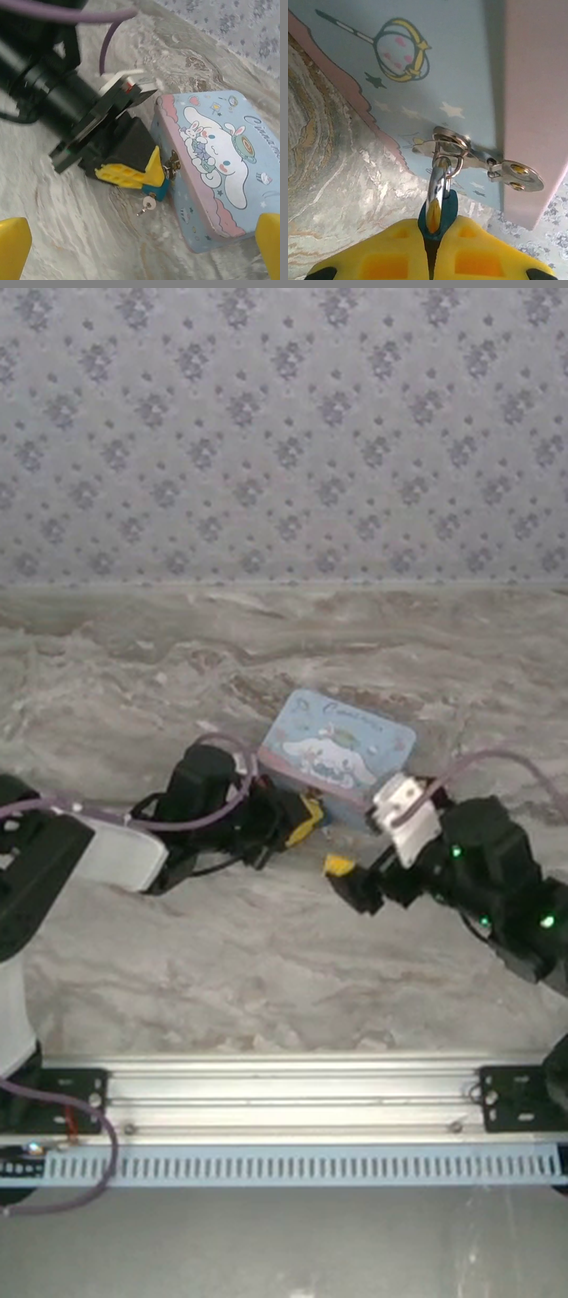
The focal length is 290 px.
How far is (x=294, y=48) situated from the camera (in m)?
0.079

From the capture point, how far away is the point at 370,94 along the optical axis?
0.086 meters

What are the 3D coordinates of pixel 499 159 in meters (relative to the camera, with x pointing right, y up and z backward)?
(0.020, -0.005, -0.080)

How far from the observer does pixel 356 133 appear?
0.379ft

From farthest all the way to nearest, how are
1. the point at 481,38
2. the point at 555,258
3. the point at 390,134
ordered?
the point at 555,258 → the point at 390,134 → the point at 481,38

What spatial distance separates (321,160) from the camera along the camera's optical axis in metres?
0.103

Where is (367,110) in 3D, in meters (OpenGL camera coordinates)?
(-0.021, 0.010, -0.101)

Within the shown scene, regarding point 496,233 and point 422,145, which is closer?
point 422,145

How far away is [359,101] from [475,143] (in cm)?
4.3

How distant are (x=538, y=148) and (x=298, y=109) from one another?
0.224 ft

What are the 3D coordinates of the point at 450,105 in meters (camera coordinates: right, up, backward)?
(0.005, 0.008, -0.067)

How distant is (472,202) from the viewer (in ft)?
1.245

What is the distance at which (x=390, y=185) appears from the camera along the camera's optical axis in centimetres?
15.7

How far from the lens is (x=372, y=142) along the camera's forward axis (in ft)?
0.420

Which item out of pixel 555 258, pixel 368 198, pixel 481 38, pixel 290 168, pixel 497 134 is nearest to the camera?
pixel 481 38

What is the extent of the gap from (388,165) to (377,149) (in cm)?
1.6

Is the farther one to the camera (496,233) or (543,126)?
(496,233)

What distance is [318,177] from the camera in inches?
4.09

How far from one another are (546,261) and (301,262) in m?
0.636

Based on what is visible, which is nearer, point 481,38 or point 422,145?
point 481,38

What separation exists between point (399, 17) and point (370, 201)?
0.361 feet

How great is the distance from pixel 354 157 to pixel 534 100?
0.284ft

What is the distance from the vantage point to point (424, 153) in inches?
4.50
